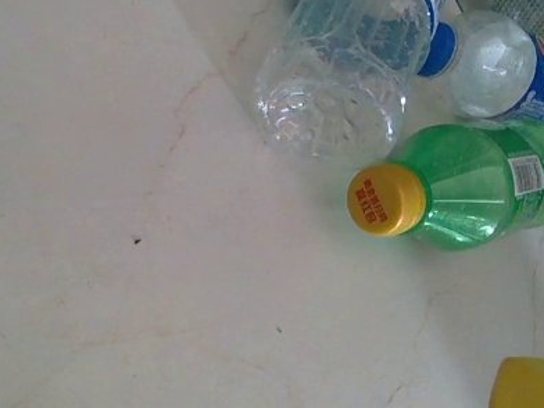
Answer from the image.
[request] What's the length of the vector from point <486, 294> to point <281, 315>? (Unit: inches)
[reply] 6.3
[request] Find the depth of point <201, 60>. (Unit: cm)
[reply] 23.1
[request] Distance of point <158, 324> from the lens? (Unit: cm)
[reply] 18.9
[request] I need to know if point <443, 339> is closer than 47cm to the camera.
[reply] yep
